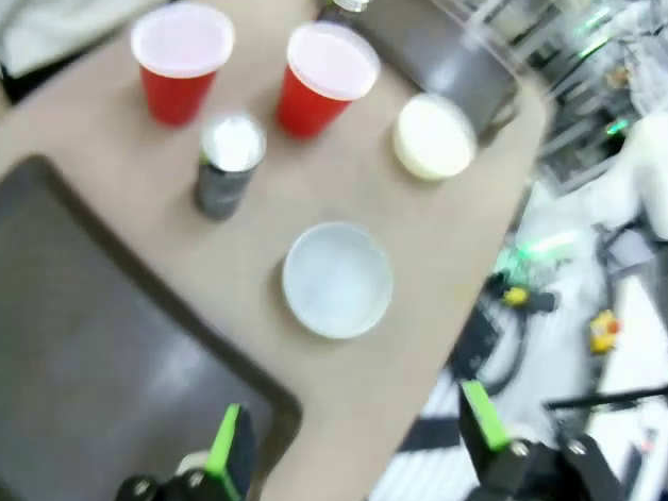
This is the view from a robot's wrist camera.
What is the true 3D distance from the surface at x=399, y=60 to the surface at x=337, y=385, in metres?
0.472
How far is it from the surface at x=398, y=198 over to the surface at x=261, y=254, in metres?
0.200
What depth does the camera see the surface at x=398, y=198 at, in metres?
0.490
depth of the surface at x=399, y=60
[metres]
0.537
